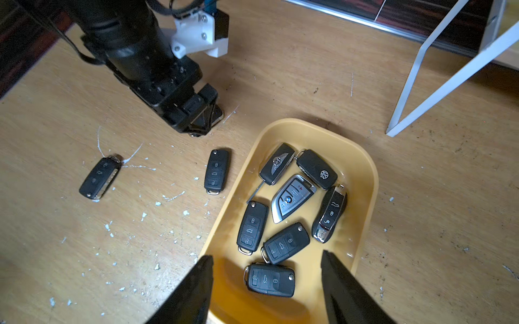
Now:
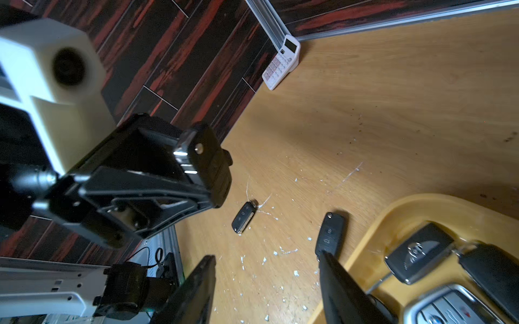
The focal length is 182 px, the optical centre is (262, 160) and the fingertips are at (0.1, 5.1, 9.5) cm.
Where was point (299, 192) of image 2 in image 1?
[180, 137]
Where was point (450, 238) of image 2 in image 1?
[293, 150]
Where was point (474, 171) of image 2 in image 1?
[302, 110]
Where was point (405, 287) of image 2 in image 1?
[271, 187]
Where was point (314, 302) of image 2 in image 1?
[207, 228]
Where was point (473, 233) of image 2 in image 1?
[303, 145]
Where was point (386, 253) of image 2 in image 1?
[260, 169]
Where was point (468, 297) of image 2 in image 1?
[301, 180]
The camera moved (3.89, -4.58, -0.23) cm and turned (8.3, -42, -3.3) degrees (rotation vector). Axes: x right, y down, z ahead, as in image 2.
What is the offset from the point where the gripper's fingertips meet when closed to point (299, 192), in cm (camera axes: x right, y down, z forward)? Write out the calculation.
Same point in image 1: (180, 137)
Lens distortion: small, but non-square pixels can throw off triangulation
Depth by eye ≈ 34.4 cm
Right of the camera ≈ 7.1 cm
Down from the camera ≈ 5.7 cm
From the fingertips = (right, down, depth) − fingertips = (7.1, 5.7, 34.4) − (0.1, 5.1, 9.5) = (7.0, 0.6, 24.9) cm
Between the fingers? no
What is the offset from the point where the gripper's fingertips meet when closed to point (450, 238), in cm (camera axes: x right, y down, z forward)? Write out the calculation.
Same point in image 1: (293, 150)
Lens distortion: small, but non-square pixels can throw off triangulation
Depth by eye ≈ 18.7 cm
Right of the camera ≈ 19.4 cm
Down from the camera ≈ 7.6 cm
From the fingertips = (right, down, depth) − fingertips = (19.4, 7.6, 18.7) − (0.1, 5.1, 9.5) = (19.3, 2.5, 9.2) cm
Between the fingers? no
